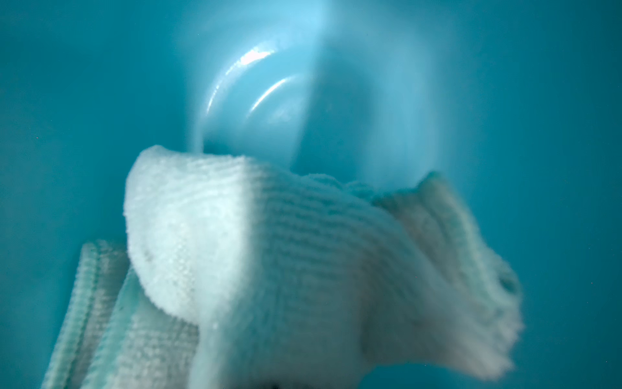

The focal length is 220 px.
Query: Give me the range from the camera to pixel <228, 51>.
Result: ~0.100 m
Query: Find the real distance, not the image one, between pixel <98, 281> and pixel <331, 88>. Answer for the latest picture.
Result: ~0.125 m
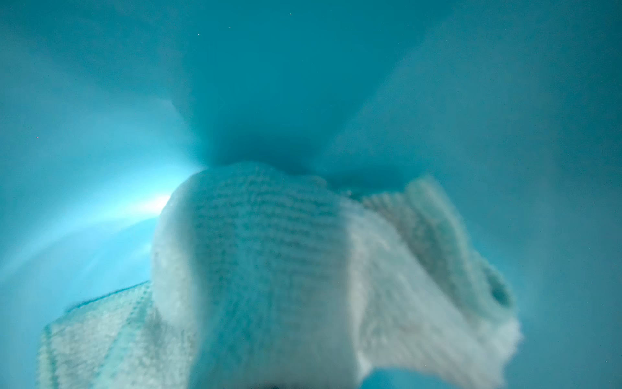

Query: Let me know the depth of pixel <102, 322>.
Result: ~0.092 m
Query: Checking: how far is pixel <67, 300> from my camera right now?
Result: ~0.093 m
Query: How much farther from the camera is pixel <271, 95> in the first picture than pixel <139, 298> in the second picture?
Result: 0.021 m
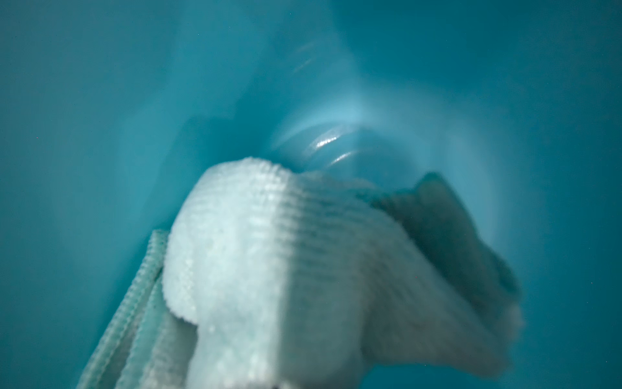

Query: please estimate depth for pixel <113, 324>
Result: ~0.078 m
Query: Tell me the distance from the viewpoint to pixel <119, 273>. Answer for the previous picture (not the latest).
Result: ~0.095 m
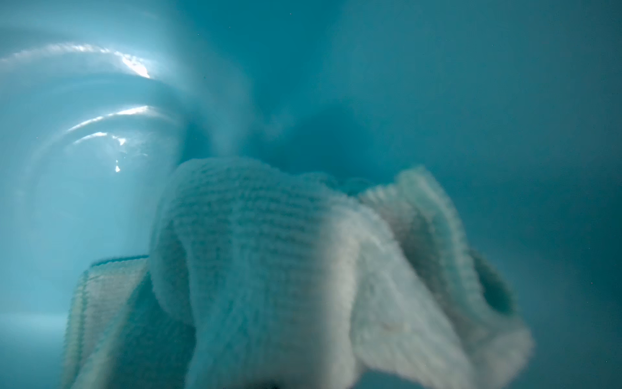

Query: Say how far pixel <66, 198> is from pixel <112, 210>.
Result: ~0.019 m
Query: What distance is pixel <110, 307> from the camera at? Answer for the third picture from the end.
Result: ~0.092 m
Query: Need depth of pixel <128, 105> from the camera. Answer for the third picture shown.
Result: ~0.070 m
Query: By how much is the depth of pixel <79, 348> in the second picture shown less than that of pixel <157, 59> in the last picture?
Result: 0.021 m
